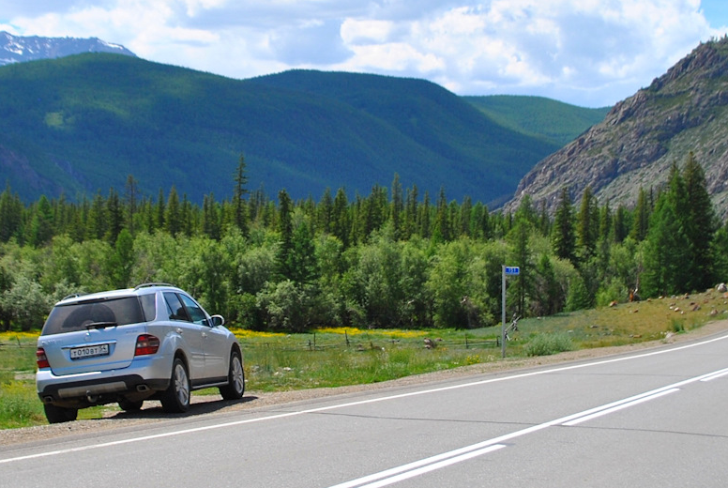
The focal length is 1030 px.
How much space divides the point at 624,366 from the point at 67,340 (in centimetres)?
1559

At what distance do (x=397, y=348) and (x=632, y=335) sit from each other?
18.7 meters

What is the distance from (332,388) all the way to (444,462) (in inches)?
374

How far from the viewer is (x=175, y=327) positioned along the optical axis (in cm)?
1594

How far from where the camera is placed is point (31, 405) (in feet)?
60.5

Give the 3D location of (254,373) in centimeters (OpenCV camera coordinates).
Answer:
(-359, 413, 3316)

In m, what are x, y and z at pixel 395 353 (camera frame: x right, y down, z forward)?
(1.38, 5.32, 51.74)

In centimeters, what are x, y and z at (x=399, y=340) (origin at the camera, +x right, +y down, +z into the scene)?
(234, 700, 7742)

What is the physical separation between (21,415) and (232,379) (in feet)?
12.8

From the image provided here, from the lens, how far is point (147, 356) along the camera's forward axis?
1517cm

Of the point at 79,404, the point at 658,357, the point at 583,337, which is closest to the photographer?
the point at 79,404

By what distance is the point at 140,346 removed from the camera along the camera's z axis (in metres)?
15.1

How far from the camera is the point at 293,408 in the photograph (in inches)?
629

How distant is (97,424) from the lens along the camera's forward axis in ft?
46.6

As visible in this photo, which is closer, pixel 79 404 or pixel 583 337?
pixel 79 404

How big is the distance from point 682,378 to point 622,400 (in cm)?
557

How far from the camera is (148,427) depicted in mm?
13773

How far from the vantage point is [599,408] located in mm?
16302

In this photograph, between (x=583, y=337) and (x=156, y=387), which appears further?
(x=583, y=337)

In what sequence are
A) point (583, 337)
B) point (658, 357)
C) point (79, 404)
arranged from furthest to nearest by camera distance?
point (583, 337), point (658, 357), point (79, 404)

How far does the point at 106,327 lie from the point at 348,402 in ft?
13.8

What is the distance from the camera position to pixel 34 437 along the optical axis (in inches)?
492
